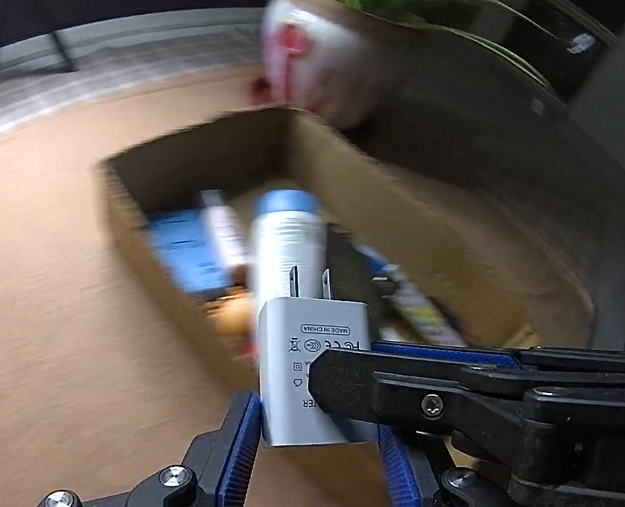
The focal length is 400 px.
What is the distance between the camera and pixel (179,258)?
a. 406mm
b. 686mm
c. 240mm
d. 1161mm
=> c
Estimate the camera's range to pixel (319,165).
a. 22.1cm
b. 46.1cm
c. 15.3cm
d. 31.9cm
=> d
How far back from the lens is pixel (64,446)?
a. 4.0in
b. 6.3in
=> b
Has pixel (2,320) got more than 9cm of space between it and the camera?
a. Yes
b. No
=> a
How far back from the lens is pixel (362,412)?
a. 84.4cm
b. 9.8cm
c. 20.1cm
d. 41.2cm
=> b
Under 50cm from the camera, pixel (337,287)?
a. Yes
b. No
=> a
